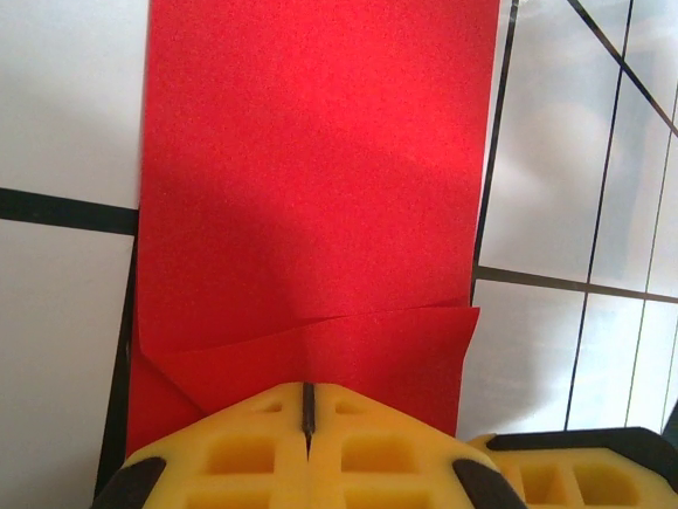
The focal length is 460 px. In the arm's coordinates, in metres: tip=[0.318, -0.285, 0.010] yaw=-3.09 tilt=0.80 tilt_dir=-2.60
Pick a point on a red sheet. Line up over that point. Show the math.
Red sheet: pixel (318, 89)
Going straight down, the gripper lands at: (299, 401)
Error right in the image ≈ 0.004 m
Error up in the image ≈ 0.063 m
Image right, in the arm's axes = (cos(yaw), sin(yaw)) = (cos(-3.09), sin(-3.09)) = (-0.999, -0.052)
Image up, in the arm's axes = (-sin(yaw), cos(yaw)) = (0.052, -0.999)
Move = error right * image right + error up * image up = 0.004 * (-0.999, -0.052) + 0.063 * (0.052, -0.999) = (-0.001, -0.063) m
Target = tip + move = (0.318, -0.285) + (-0.001, -0.063) = (0.317, -0.348) m
Length of the move = sqrt((-0.001)^2 + (-0.063)^2) = 0.063 m
Lined up before the move (within 0.02 m)? 0.063 >= 0.02, so no
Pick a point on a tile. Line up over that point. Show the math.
Tile: pixel (27, 296)
Going straight down, the gripper lands at: (299, 401)
Error right in the image ≈ -0.047 m
Error up in the image ≈ 0.030 m
Image right, in the arm's axes = (cos(yaw), sin(yaw)) = (cos(-3.09), sin(-3.09)) = (-0.999, -0.052)
Image up, in the arm's axes = (-sin(yaw), cos(yaw)) = (0.052, -0.999)
Move = error right * image right + error up * image up = -0.047 * (-0.999, -0.052) + 0.030 * (0.052, -0.999) = (0.049, -0.028) m
Target = tip + move = (0.318, -0.285) + (0.049, -0.028) = (0.367, -0.313) m
Length of the move = sqrt(0.049^2 + (-0.028)^2) = 0.056 m
Lined up before the move (within 0.02 m)? 0.056 >= 0.02, so no
